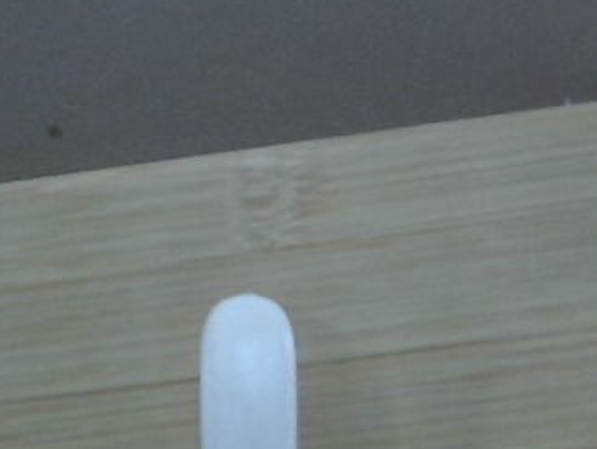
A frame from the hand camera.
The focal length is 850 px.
how far apart point 555,435 and point 171,107
Measure in mm. Digits only. 98
Camera distance of point 70,284? Measure in mm. Digits only. 158
Tell me the distance from the viewpoint to point 541,94. Measure in mm. Digits only. 180
Depth reading at point 555,435? Measure in mm. Digits only. 167
So how far away from us is point 455,200 in this picture? Measure in mm. Digits only. 163
Depth comparison between point 204,376 and point 171,107: which is farther? point 171,107
So how far away from us is point 394,171 in this picture? Measure in mm. Digits only. 162
Length of the straight line joining point 204,376 and point 394,171? Measure in mm. Digits only. 52
